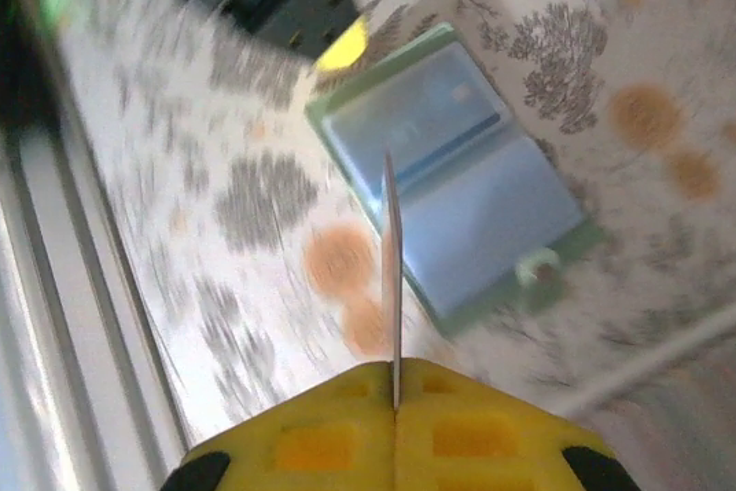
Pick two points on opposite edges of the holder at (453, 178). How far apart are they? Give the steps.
True size ≈ 17.0 cm
Opposite edges: (383, 59), (537, 311)
Apparent size = √((537 - 383)² + (311 - 59)²) = 295 px
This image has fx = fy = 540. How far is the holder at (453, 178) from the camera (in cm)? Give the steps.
Depth = focal length · true size / apparent size = 540 · 17.0 / 295 = 31.1 cm
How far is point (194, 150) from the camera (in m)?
0.332
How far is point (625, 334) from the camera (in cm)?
28.1
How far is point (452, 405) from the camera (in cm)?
7.3
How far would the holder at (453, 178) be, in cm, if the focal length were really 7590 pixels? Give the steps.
Depth = focal length · true size / apparent size = 7590 · 17.0 / 295 = 437.4 cm
